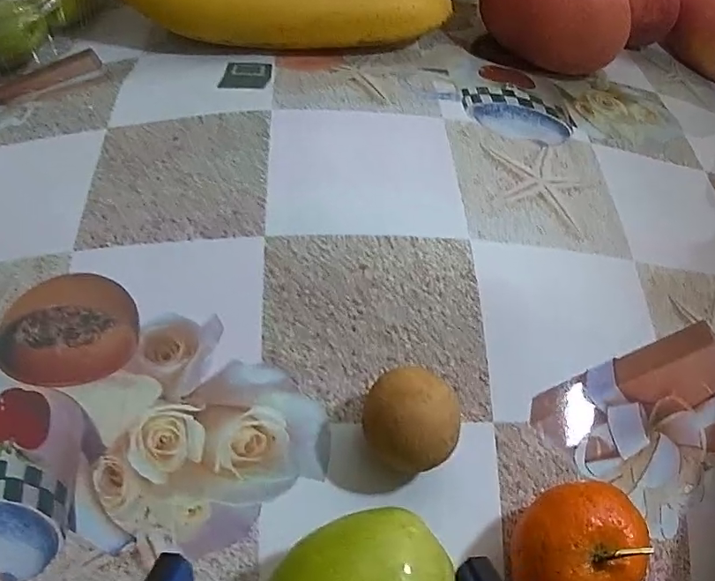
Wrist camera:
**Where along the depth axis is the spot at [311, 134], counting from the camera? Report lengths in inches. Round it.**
8 inches

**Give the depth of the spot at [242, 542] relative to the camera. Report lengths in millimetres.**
128 millimetres

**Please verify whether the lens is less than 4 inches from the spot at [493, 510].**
nope

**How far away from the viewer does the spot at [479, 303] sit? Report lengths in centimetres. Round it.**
17 centimetres

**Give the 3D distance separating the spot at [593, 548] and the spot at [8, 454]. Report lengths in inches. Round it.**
6 inches

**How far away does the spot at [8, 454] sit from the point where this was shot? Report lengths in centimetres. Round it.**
13 centimetres

